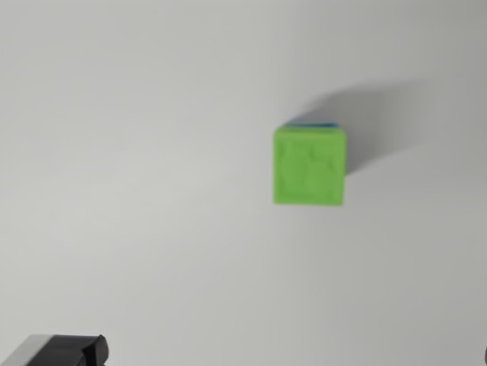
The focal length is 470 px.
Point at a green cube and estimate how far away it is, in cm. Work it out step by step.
Position in the image: (310, 152)
Endpoints: (274, 164), (345, 164)
Size in pixels = 345 - 274 = 71 px
True size ≈ 5.3 cm
Distance from the camera = focal length * true size / size in pixels = 470 * 5.3 / 71 = 35.1 cm
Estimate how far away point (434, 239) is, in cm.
47.7
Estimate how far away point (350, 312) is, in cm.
50.1
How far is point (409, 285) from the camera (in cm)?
49.2
